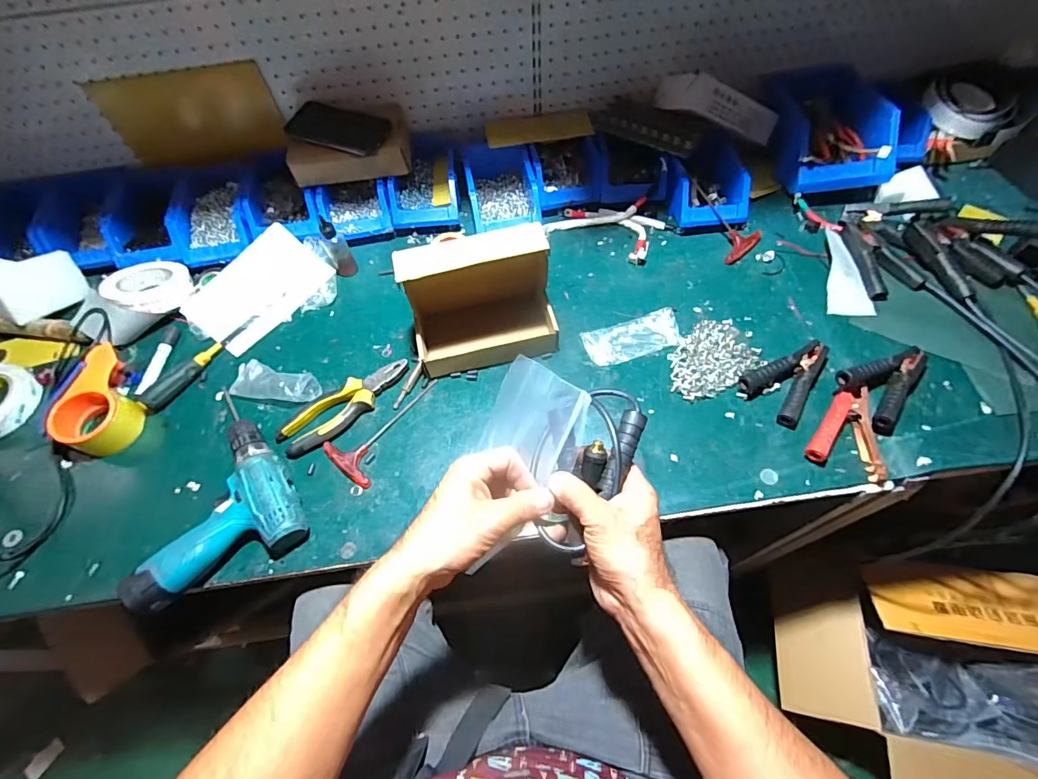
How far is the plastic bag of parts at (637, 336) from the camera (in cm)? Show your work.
Edge pixels: (586, 352), (677, 324)
Actual size ≈ 14.3 cm
Size in pixels = √((677 − 586)² + (352 − 324)²) = 95 px
Focal length ≈ 460 px
Distance from the camera = focal length × actual size ÷ size in pixels = 460 × 14.3 ÷ 95 = 69.2 cm
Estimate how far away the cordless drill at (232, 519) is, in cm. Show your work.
Edge pixels: (232, 404), (122, 605)
Actual size ≈ 28.7 cm
Size in pixels = √((232 − 122)² + (605 − 404)²) = 229 px
Distance from the camera = focal length × actual size ÷ size in pixels = 460 × 28.7 ÷ 229 = 57.7 cm
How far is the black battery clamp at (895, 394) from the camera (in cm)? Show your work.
Edge pixels: (838, 388), (927, 358)
Actual size ≈ 12.4 cm
Size in pixels = √((927 − 838)² + (388 − 358)²) = 94 px
Distance from the camera = focal length × actual size ÷ size in pixels = 460 × 12.4 ÷ 94 = 60.7 cm
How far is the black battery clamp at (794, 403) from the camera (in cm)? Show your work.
Edge pixels: (817, 340), (777, 424)
Actual size ≈ 12.6 cm
Size in pixels = √((817 − 777)² + (424 − 340)²) = 93 px
Distance from the camera = focal length × actual size ÷ size in pixels = 460 × 12.6 ÷ 93 = 62.3 cm
